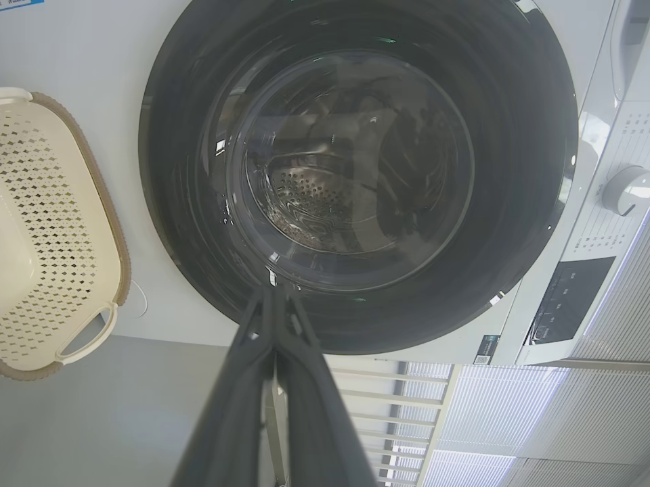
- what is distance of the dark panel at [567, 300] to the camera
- ~48.5cm
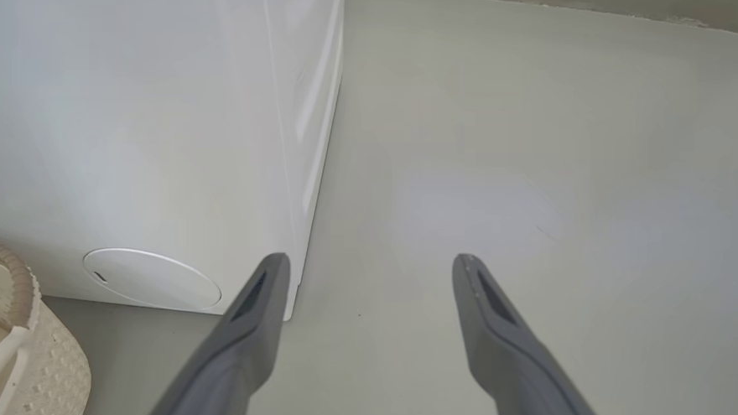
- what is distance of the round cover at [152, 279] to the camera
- ~30.9cm
